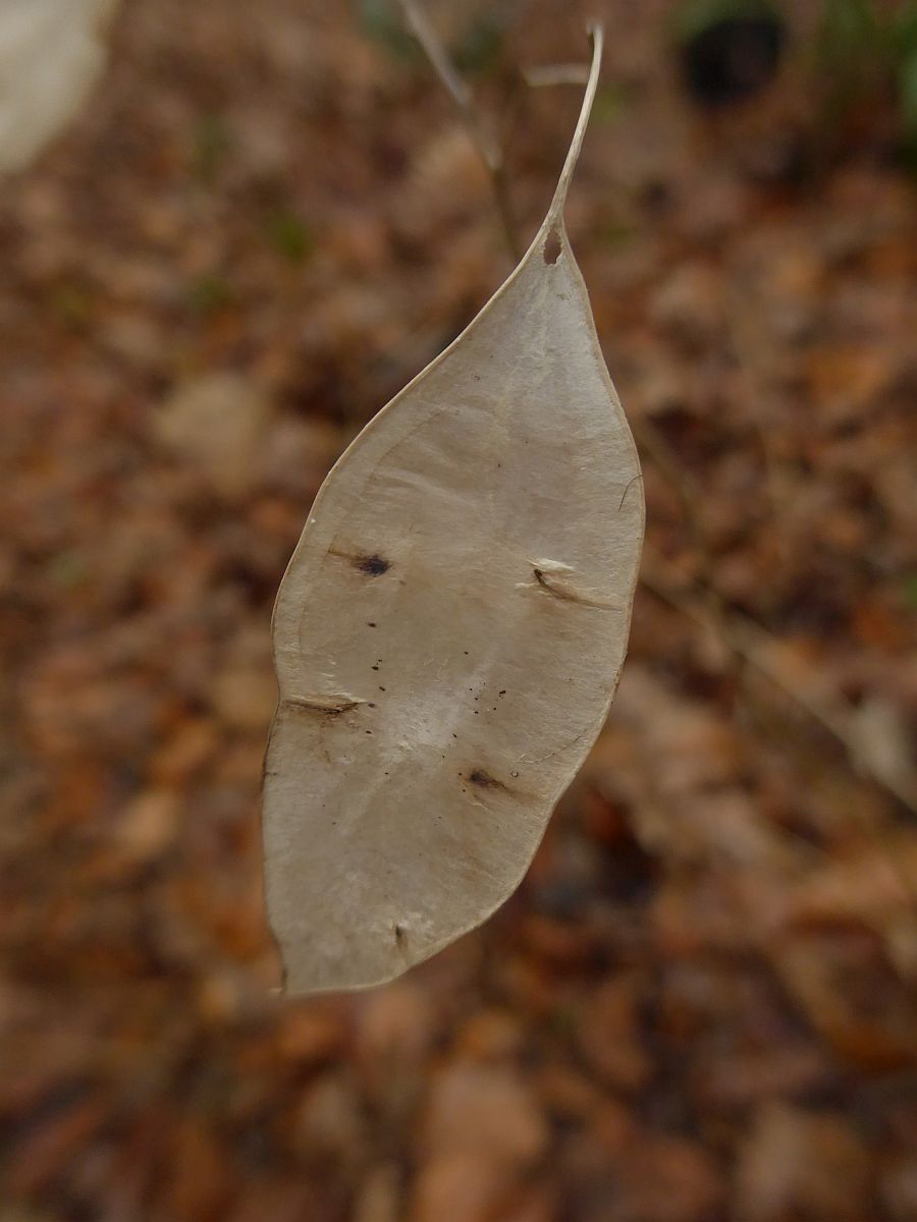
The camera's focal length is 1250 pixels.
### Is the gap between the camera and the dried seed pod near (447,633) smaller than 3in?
no

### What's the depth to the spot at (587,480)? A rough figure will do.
4in

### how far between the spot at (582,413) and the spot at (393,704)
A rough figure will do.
1in

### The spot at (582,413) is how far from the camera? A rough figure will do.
4in

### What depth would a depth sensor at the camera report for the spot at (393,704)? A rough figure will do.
4in

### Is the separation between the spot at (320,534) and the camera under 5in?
yes

